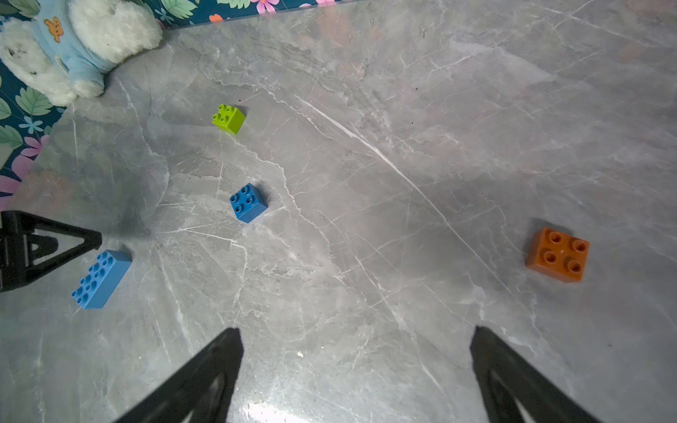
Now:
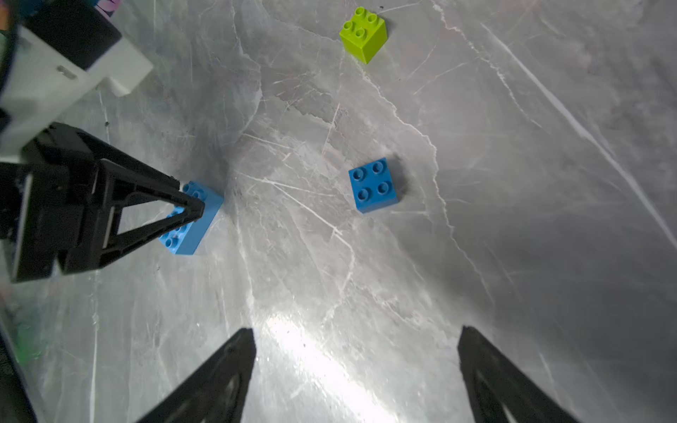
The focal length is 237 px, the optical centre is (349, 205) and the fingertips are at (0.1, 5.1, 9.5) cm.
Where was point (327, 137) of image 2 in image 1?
[218, 186]
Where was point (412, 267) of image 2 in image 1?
[281, 242]
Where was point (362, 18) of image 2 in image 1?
[223, 110]
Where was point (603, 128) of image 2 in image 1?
[360, 129]
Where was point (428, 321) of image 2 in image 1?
[296, 269]
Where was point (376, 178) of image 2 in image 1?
[244, 196]
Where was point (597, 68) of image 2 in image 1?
[351, 102]
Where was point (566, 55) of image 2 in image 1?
[337, 99]
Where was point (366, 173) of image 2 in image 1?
[239, 195]
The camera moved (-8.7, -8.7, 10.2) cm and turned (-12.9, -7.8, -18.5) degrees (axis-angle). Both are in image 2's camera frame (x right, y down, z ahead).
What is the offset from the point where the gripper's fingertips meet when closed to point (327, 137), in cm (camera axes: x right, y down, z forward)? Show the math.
In image 1: (218, 186)
Lens distortion: small
Without the rotation = (218, 186) rotated by (12.9, 7.8, 18.5) degrees = (271, 98)
Disparity in x = 271 − 327 = -56 px
Pixels from centre = 271 − 349 = -78 px
Depth = (focal length × move right − pixels from centre × move ahead) / disparity = (237 × (-8.7) − (-78) × 10.2) / (-56) = (-2061.9 − (-795.6)) / (-56) = -1266.3 / (-56) = 22.6 cm
Right of the camera ≈ -2.1 cm
Down from the camera ≈ -6.1 cm
From the fingertips = (right, down, depth) − fingertips = (-2.1, -6.1, 22.6) − (0.1, 5.1, 9.5) = (-2.2, -11.2, 13.1) cm
Between the fingers? no
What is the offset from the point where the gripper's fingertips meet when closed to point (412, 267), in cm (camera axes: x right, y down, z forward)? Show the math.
In image 1: (281, 242)
Lens distortion: small
Without the rotation = (281, 242) rotated by (12.9, 7.8, 18.5) degrees = (315, 171)
Disparity in x = 315 − 412 = -97 px
Pixels from centre = 315 − 349 = -34 px
Depth = (focal length × move right − pixels from centre × move ahead) / disparity = (237 × (-8.7) − (-34) × 10.2) / (-97) = (-2061.9 − (-346.8)) / (-97) = -1715.1 / (-97) = 17.7 cm
Right of the camera ≈ 4.6 cm
Down from the camera ≈ 4.2 cm
From the fingertips = (right, down, depth) − fingertips = (4.6, 4.2, 17.7) − (0.1, 5.1, 9.5) = (4.5, -0.9, 8.2) cm
Between the fingers? no
